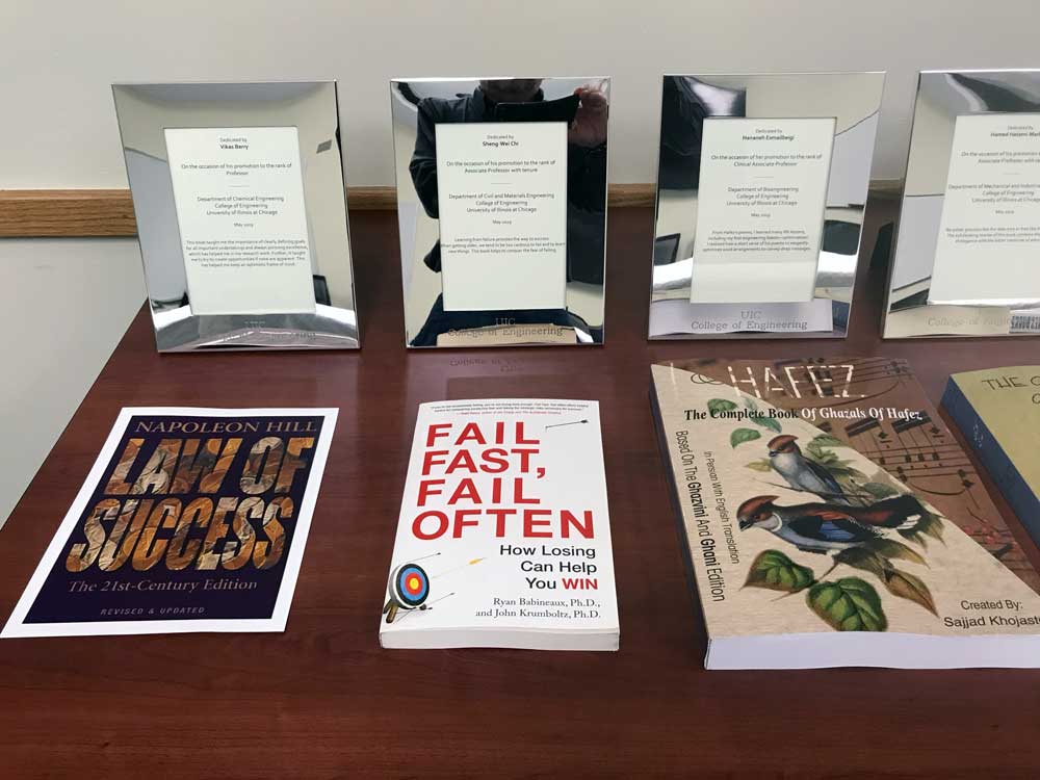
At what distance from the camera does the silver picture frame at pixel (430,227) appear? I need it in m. 1.157 m
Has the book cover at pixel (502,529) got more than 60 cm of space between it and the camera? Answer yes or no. yes
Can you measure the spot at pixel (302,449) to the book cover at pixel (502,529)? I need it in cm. 18.9 cm
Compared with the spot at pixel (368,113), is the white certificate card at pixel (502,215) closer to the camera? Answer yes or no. yes
